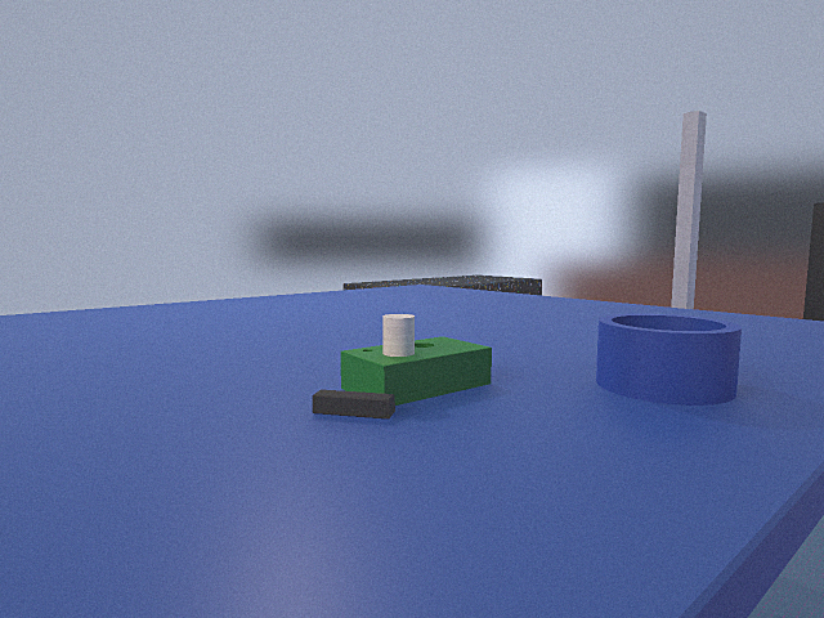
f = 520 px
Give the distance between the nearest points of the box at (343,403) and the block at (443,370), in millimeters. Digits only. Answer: 7
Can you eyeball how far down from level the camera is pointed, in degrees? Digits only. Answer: 7
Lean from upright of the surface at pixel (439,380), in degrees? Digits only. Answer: 0
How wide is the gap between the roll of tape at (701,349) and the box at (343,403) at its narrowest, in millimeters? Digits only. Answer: 160
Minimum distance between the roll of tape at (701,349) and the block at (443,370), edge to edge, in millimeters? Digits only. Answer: 80
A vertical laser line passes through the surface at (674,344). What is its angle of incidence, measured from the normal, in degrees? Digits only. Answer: 90
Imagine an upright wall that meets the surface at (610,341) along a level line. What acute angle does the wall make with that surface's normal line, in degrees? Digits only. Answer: 90
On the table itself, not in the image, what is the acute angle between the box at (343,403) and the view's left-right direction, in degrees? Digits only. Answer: 13
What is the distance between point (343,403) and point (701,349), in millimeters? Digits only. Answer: 233
